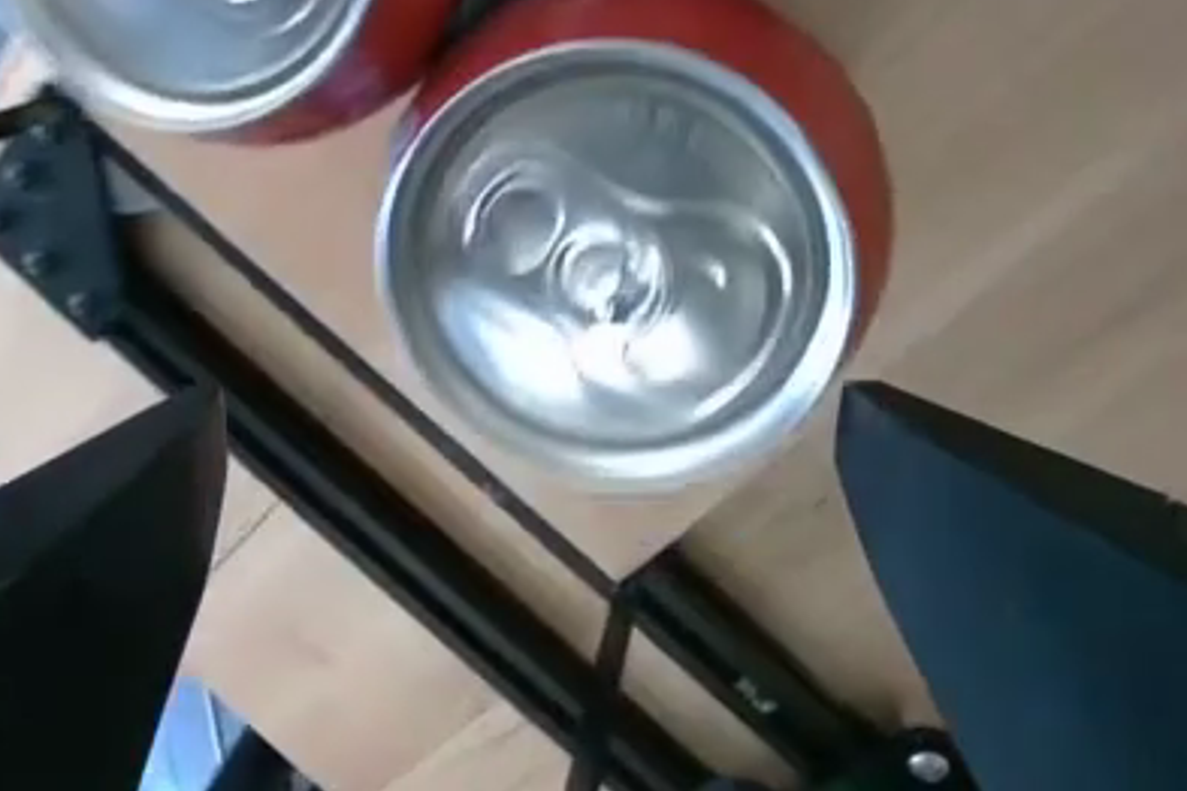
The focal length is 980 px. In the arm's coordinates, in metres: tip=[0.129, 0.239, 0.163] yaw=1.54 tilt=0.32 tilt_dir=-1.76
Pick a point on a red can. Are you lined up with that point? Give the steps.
Red can: at (611, 270)
Going straight down, the gripper lands at: (605, 309)
Error right in the picture ≈ 0.001 m
Error up in the picture ≈ 0.006 m
Picture right, in the arm's axes = (cos(yaw), sin(yaw)) = (cos(1.54), sin(1.54)) = (0.031, 1.000)
Picture up, in the arm's axes = (-sin(yaw), cos(yaw)) = (-1.000, 0.031)
Move = error right × picture right + error up × picture up = 0.001 × (0.031, 1.000) + 0.006 × (-1.000, 0.031) = (-0.006, 0.001) m
New position = tip + move = (0.129, 0.239) + (-0.006, 0.001) = (0.123, 0.240) m
Distance to move = √((-0.006)² + 0.001²) = 0.006 m
Lined up (within 0.02 m)? 0.006 < 0.02, so yes
